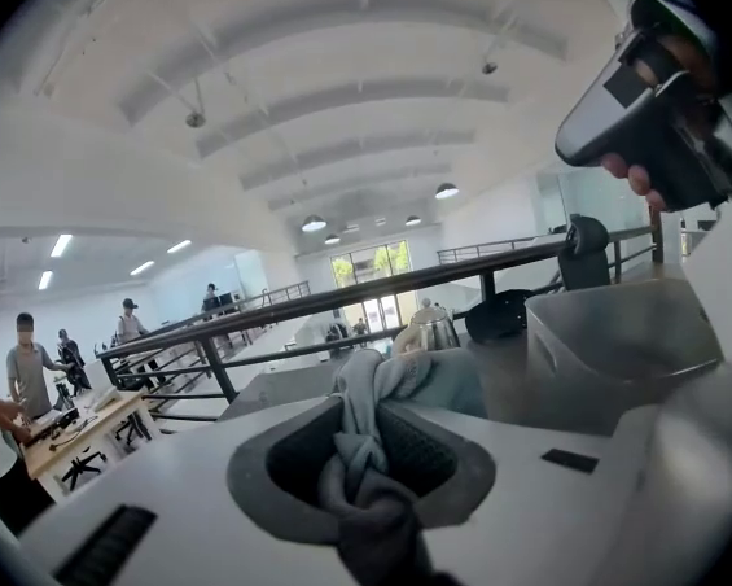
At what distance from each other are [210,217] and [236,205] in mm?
961

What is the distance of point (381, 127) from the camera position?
3232mm

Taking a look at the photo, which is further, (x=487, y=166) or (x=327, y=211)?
(x=327, y=211)

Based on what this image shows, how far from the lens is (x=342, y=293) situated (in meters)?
0.802

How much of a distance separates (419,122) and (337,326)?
7194 mm

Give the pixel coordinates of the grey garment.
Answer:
[388, 377]

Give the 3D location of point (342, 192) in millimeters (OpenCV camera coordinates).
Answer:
(-634, -2829, 5141)

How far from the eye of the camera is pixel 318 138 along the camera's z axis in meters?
3.145

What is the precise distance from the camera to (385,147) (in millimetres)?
3703

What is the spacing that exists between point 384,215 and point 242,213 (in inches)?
178.30

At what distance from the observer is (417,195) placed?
6173mm

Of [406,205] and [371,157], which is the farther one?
[406,205]

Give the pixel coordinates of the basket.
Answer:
(619, 342)

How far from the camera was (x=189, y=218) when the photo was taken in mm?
2183

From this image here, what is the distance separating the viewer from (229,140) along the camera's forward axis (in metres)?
2.176

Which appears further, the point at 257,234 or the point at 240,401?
the point at 257,234

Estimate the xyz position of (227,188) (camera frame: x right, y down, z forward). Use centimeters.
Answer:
(-274.8, -212.8, 314.8)

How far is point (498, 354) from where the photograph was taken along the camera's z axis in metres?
0.539

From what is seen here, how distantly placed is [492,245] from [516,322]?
5.042m
